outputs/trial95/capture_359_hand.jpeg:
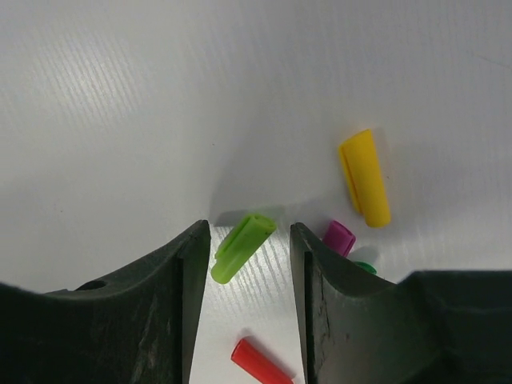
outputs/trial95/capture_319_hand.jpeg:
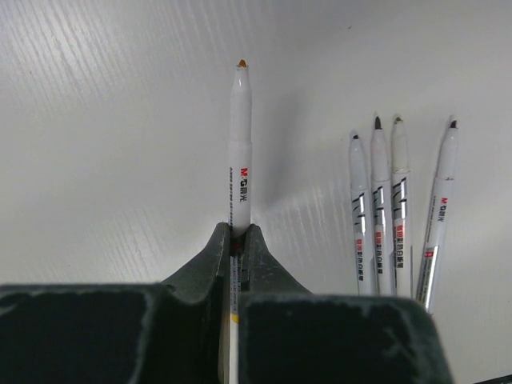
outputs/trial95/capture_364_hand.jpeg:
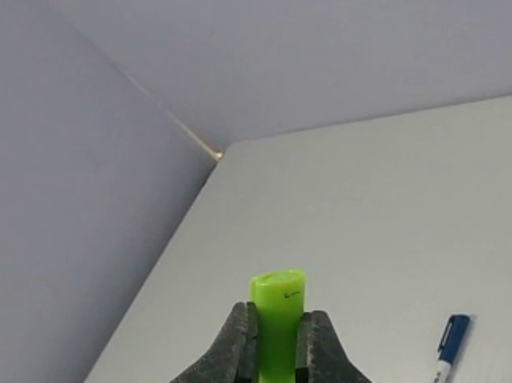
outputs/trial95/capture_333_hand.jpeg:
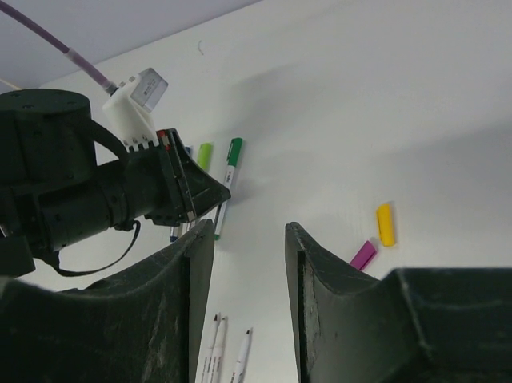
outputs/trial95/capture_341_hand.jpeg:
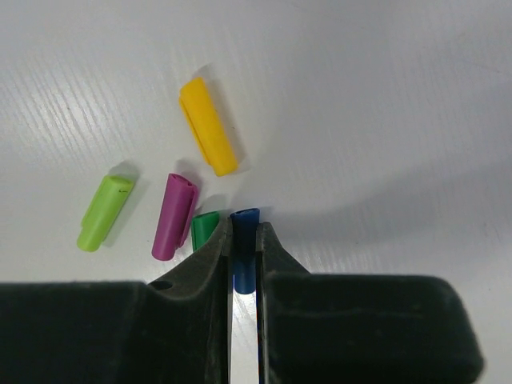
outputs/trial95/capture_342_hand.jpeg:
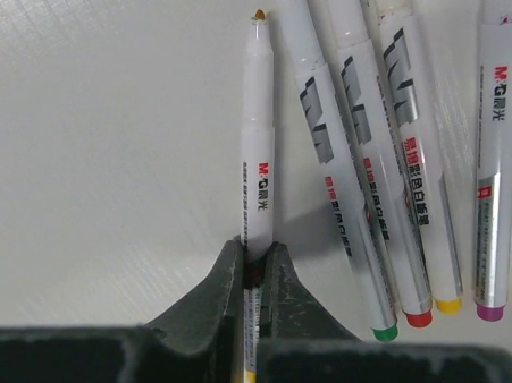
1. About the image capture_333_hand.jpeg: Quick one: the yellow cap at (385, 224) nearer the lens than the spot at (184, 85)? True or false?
True.
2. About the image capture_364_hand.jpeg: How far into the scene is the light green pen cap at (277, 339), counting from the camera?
That's 139 mm.
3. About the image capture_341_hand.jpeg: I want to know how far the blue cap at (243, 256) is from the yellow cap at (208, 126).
The distance is about 60 mm.
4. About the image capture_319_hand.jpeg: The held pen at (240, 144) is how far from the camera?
Its depth is about 121 mm.
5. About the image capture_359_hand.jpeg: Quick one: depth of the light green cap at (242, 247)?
Looks like 150 mm.
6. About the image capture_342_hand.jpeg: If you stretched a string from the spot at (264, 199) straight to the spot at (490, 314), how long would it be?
Looks like 90 mm.
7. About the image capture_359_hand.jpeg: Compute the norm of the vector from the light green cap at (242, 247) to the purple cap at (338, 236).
About 45 mm, straight-line.
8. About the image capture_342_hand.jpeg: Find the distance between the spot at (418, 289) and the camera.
Maybe 144 mm.
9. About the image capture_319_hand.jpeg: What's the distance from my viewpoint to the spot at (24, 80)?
The depth is 155 mm.
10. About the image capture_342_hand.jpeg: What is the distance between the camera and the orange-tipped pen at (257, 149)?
About 126 mm from the camera.
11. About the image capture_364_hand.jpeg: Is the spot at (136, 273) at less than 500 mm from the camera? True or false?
False.
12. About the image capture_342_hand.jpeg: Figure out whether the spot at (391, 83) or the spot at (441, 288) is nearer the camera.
The spot at (391, 83).
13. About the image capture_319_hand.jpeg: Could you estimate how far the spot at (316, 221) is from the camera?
188 mm.
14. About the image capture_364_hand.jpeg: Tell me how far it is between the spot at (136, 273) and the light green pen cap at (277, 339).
roughly 769 mm
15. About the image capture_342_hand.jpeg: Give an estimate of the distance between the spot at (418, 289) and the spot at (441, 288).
About 8 mm, straight-line.
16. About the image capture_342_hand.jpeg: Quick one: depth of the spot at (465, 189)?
Roughly 136 mm.
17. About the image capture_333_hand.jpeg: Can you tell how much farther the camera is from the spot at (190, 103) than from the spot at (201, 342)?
138 mm behind.
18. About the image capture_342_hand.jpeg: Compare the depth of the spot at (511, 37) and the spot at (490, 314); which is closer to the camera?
That would be the spot at (511, 37).
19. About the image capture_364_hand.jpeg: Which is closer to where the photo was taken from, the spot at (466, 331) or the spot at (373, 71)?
The closer one is the spot at (466, 331).
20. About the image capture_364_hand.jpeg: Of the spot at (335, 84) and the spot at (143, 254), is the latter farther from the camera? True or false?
True.
